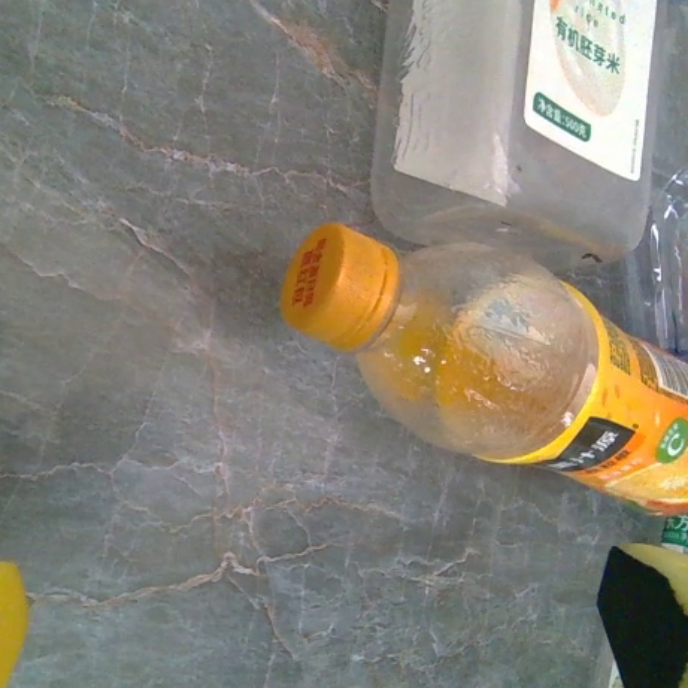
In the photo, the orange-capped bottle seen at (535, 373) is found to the right of the gripper.
